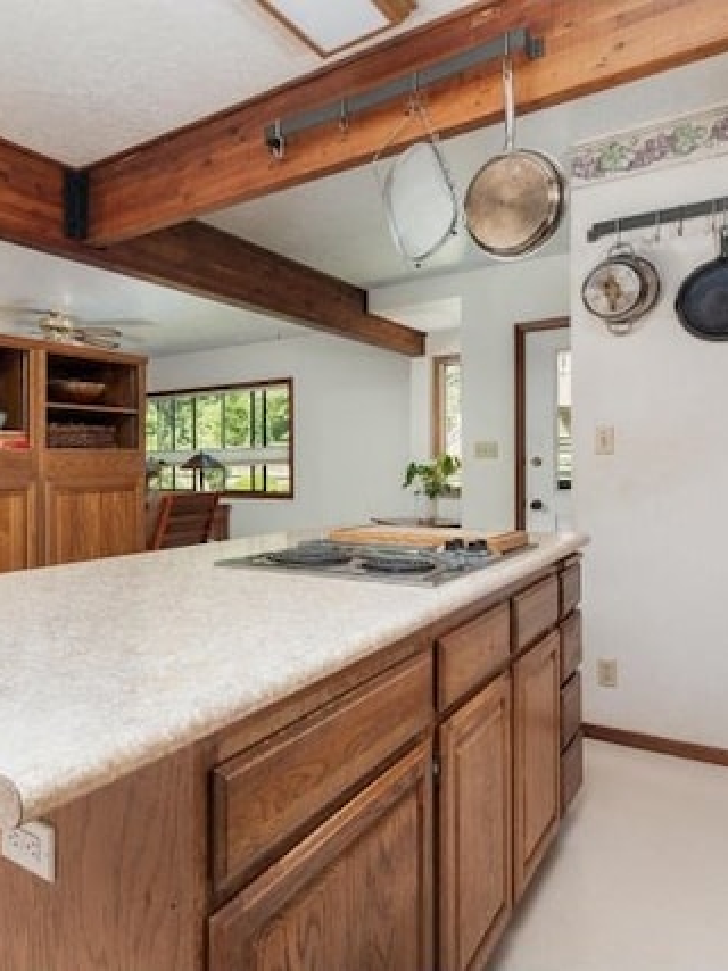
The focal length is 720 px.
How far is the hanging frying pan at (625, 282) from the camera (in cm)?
275.8
